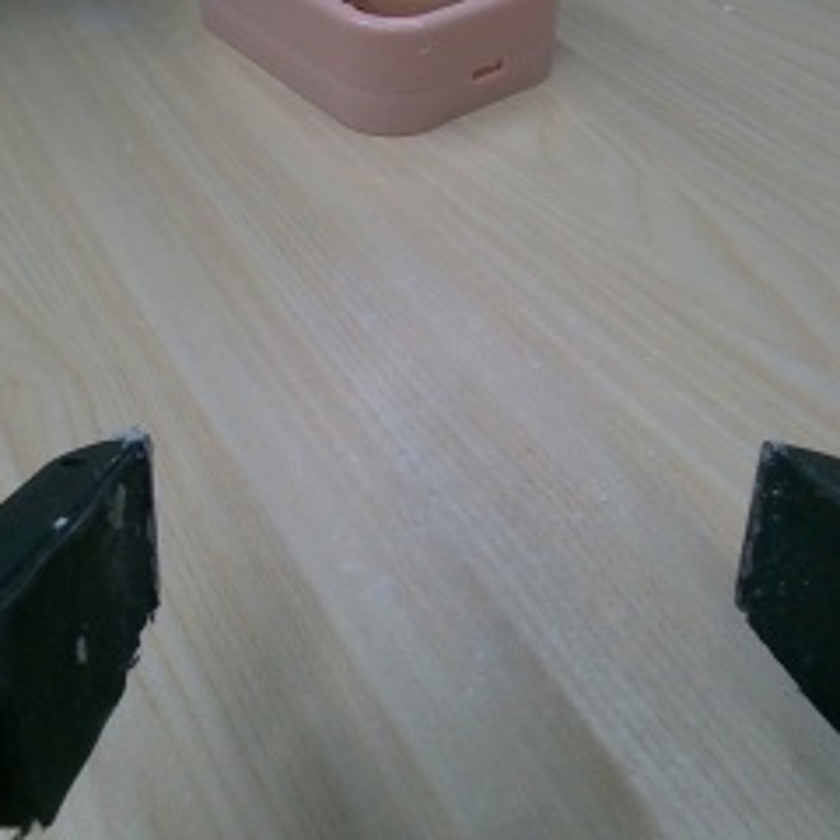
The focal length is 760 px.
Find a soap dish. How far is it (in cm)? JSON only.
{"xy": [397, 61], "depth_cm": 21.9}
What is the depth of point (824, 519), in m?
0.083
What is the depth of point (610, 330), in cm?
18.2
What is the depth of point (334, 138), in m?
0.231
